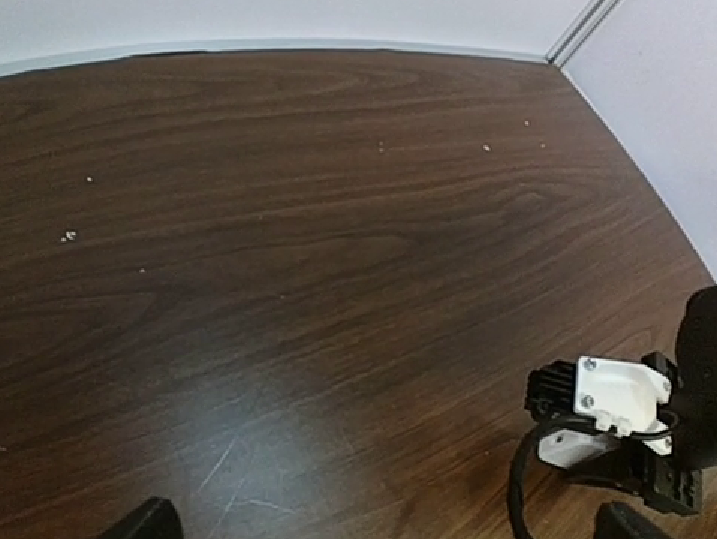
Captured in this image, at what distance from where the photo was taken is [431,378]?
0.34 metres

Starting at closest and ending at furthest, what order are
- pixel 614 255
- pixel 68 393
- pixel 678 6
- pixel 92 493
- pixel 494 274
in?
pixel 92 493
pixel 68 393
pixel 494 274
pixel 614 255
pixel 678 6

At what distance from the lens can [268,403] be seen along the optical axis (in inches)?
11.49

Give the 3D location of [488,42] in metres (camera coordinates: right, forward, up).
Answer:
(0.193, 0.690, 0.342)

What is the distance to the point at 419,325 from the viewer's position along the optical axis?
36.5 cm

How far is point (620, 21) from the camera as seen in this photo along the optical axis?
687 millimetres

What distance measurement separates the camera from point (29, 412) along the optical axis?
0.760 ft

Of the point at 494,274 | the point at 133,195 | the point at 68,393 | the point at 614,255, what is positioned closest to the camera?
the point at 68,393

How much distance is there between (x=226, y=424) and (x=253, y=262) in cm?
11.2

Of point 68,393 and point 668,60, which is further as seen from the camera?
point 668,60

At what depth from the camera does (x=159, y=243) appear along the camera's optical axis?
31.7cm

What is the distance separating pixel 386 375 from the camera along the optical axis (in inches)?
13.10

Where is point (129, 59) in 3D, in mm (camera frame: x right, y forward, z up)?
(-205, 392, 186)

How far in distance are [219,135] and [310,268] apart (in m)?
0.14

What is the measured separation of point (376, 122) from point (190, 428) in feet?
1.07

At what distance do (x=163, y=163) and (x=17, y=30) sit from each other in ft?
0.64

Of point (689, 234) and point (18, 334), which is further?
point (689, 234)

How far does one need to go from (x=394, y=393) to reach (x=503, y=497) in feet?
0.36

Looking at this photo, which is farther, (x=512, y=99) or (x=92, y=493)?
(x=512, y=99)

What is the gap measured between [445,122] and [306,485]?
39.0 cm

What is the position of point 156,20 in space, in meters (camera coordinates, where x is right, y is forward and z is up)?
(-0.190, 0.407, 0.231)

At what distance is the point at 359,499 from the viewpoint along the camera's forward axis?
0.28 m

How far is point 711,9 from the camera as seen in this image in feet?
1.83
